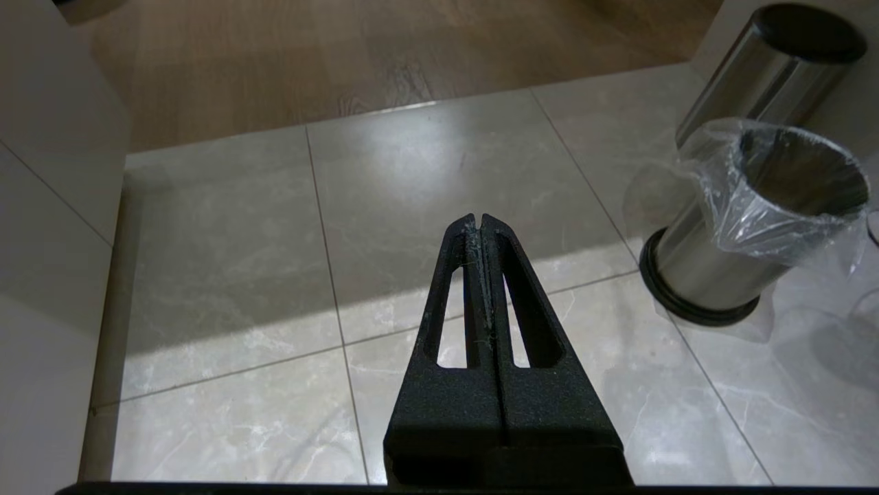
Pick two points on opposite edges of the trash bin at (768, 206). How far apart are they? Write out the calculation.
True size ≈ 35.6 cm
Edge pixels: (722, 325), (798, 129)
Apparent size = √((798 - 722)² + (325 - 129)²) = 210 px
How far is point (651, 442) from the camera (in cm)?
72.3
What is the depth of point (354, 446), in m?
0.708
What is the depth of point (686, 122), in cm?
109.5
